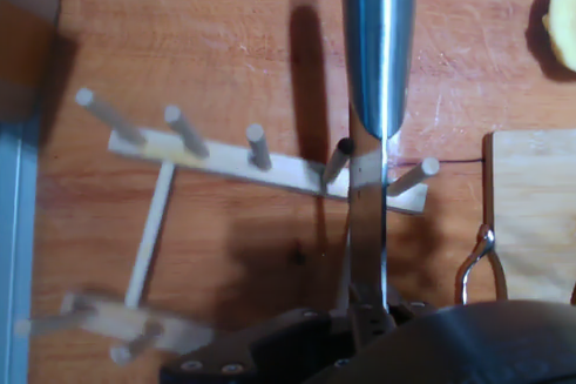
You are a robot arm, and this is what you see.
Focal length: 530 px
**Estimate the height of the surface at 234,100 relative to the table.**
About 0 mm

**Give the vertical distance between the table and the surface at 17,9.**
About 55 mm

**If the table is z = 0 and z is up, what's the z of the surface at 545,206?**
About 17 mm

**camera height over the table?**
About 366 mm

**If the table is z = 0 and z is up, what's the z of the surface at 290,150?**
About 0 mm

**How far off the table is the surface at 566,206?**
About 17 mm

